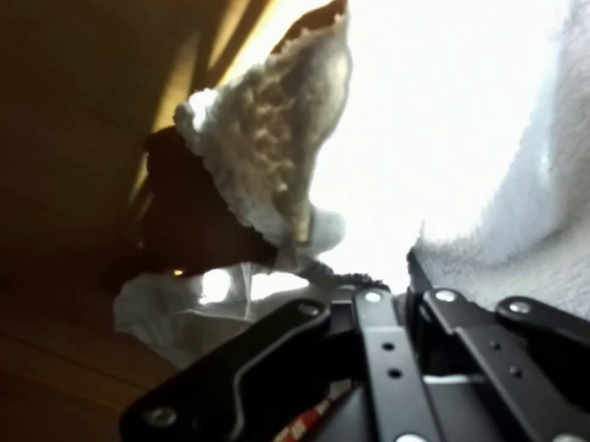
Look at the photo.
### Tell me how far it is between the surface at 451,389 and the surface at 362,248. Reply in plain English.
I get 0.053 m.

### Please tell me the depth of the surface at 451,389 as seen from the camera. Reply in plain English.
Maybe 0.093 m.

### Checking: how far is the surface at 184,259 from my camera right now? Reply in plain English.
I'd say 0.225 m.

### What's the range from the camera to the surface at 104,110? Reply in plain English.
Maybe 0.181 m.

### At what distance from the camera does the surface at 406,293 appear? Reply in plain English.
It's roughly 0.143 m from the lens.

### how far is the surface at 104,110 from the surface at 406,293 in real life
Reply in plain English.
It's about 0.136 m.

